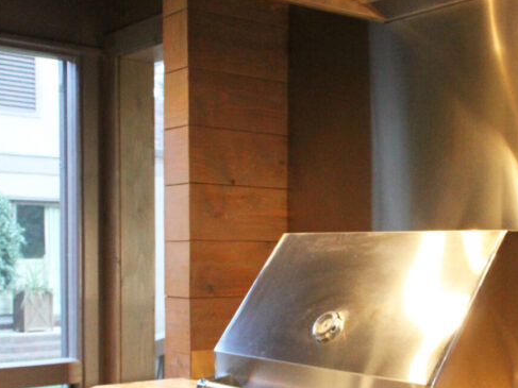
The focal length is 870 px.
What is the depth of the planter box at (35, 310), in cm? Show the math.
Opposite edges: (33, 288), (33, 331)
Real size ≈ 17.9 cm
Size in pixels = 331 - 288 = 43 px
Depth = focal length × real size / size in pixels = 870 × 17.9 / 43 = 362.2 cm
